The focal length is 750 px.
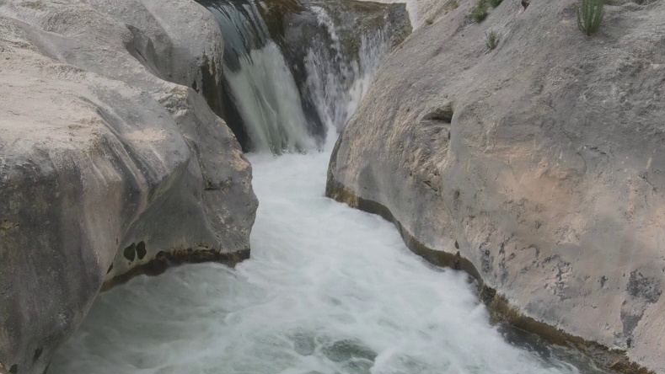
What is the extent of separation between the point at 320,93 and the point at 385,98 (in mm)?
3432

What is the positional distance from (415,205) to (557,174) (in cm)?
163

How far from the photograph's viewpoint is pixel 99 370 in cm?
448

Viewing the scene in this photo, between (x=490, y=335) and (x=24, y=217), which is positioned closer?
(x=24, y=217)

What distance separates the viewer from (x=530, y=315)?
5.24m

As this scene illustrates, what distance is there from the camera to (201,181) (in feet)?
19.4

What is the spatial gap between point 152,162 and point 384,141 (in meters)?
3.08

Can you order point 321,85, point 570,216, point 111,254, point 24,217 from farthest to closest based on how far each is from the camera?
point 321,85
point 570,216
point 111,254
point 24,217

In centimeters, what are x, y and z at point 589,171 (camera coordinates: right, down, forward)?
(176, -11, 518)

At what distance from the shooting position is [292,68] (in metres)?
11.0

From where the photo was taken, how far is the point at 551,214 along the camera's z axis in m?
5.31

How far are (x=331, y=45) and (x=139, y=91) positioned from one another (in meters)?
6.27

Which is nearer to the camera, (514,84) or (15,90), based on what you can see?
(15,90)

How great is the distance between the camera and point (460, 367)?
4.90 m

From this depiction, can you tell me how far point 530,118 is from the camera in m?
5.55

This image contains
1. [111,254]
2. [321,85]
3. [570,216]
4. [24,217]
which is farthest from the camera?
[321,85]

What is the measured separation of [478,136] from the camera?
19.2 feet

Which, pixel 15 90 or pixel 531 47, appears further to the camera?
pixel 531 47

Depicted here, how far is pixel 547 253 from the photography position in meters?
5.28

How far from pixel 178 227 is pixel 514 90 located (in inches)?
111

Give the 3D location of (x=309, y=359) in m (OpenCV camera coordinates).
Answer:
(-0.15, 1.13, 4.89)

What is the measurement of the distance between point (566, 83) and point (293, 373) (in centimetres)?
283

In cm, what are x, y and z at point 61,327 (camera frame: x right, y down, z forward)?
(-141, 73, 381)
